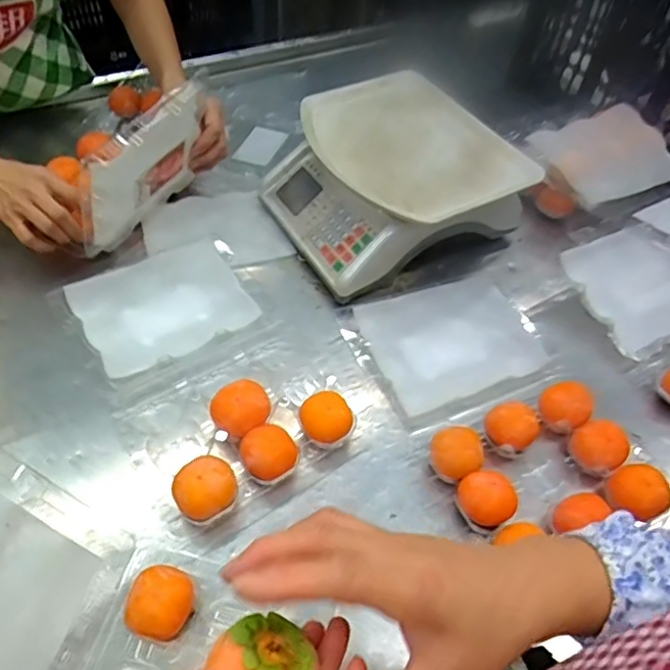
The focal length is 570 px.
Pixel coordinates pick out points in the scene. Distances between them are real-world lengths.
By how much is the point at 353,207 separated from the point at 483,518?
0.401 meters

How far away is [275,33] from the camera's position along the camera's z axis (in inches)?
97.22

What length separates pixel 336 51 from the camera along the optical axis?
116.0 cm

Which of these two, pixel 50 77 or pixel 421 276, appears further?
pixel 50 77

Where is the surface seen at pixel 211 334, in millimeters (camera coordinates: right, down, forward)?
(-144, -1, 667)

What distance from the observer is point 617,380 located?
0.667 metres

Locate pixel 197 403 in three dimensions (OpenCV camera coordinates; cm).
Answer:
(-13.8, 6.9, 57.2)

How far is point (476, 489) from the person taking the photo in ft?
1.710

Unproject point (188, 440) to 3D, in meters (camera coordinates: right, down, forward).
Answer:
(-0.150, 0.108, 0.583)

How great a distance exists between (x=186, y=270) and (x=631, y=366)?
0.555 meters

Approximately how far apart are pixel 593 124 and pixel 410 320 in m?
0.399

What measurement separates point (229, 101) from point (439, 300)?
0.540m

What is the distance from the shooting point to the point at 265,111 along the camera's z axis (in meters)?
0.991

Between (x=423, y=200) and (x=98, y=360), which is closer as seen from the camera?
(x=98, y=360)

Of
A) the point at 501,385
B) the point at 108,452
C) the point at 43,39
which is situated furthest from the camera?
the point at 43,39

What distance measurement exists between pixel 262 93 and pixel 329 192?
1.318ft

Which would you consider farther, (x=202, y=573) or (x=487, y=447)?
(x=487, y=447)

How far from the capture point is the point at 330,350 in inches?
26.30

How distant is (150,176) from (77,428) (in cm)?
30.3

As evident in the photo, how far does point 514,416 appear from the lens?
572mm

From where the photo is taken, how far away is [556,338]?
700mm

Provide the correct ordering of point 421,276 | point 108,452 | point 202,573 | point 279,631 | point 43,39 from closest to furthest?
point 279,631 < point 202,573 < point 108,452 < point 421,276 < point 43,39

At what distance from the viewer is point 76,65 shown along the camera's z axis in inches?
37.20
